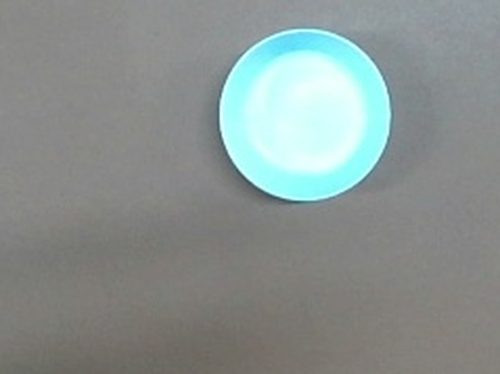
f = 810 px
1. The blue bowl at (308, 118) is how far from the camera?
60.9cm
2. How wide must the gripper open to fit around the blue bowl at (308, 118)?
12.6cm
